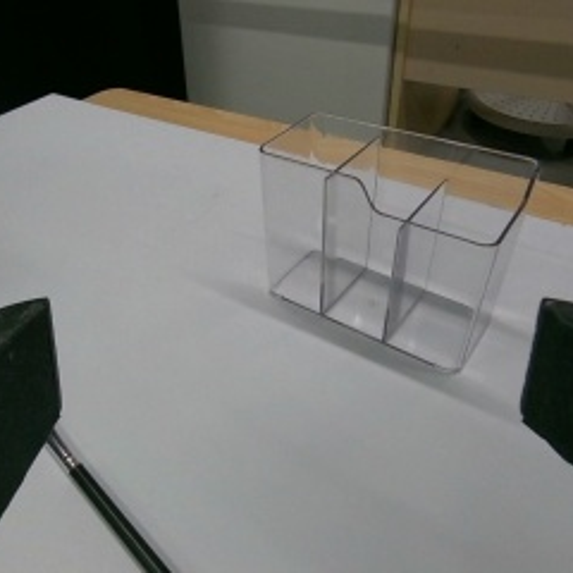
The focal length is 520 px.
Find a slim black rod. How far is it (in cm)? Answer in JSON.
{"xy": [132, 540], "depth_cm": 21.6}
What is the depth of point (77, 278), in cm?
36.4
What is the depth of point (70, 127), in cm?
57.9
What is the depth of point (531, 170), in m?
0.240
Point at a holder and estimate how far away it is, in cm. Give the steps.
Position in the image: (399, 196)
Edges: (346, 322), (408, 132)
Span in the image = sqrt((408 - 346)^2 + (322 - 132)^2) = 200 px
Real span: about 11.0 cm
Distance = focal length * real span / span in the image = 520 * 11.0 / 200 = 28.6 cm
